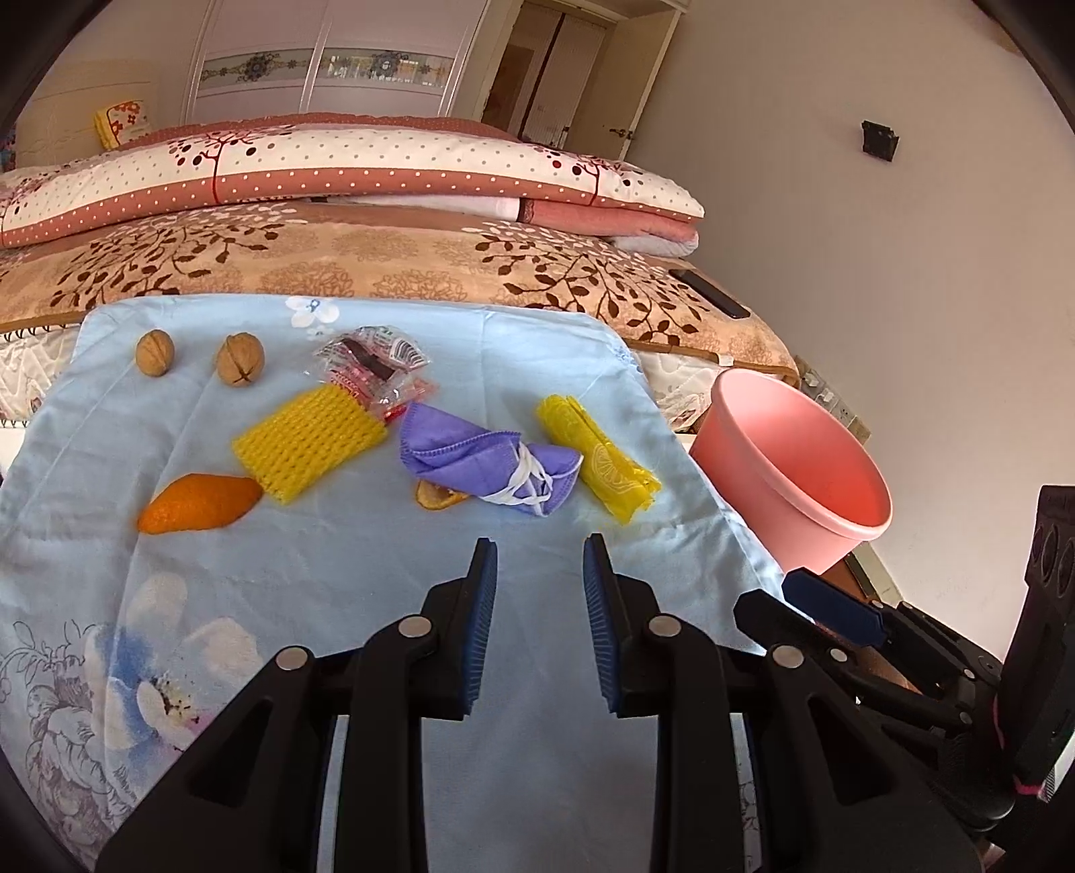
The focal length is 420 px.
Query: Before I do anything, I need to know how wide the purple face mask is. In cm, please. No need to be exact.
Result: 3
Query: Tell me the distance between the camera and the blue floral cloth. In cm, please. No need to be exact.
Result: 11
